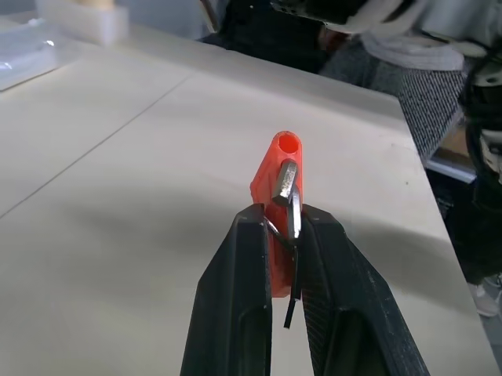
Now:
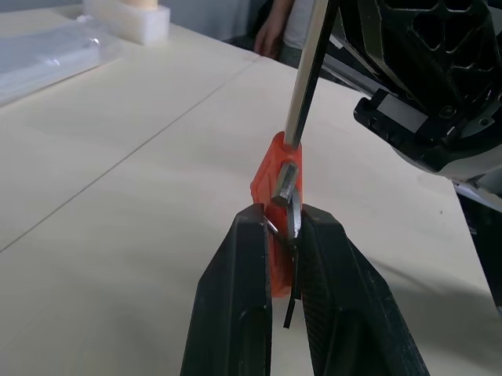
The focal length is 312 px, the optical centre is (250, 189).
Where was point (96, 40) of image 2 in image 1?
[50, 42]
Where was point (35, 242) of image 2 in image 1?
out of view
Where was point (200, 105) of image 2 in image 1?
[163, 100]
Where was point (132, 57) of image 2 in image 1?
[91, 58]
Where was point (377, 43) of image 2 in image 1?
moved
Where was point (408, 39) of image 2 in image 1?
moved
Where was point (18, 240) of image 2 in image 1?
out of view
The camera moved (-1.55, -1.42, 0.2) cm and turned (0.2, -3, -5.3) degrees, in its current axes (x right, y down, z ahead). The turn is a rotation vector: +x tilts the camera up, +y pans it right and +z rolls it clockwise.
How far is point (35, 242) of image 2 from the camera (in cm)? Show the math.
Same point in image 1: out of view, so can't triangulate
Estimated depth ≈ 20.4 cm
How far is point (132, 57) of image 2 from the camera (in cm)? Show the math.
Same point in image 1: (91, 58)
Lens distortion: small
Corrected for the turn = (91, 58) rotated by (-0.2, 3, 5.3) degrees = (124, 49)
Shift in x = 124 - 132 = -8 px, too small to triangulate
Estimated depth ≈ 48.4 cm
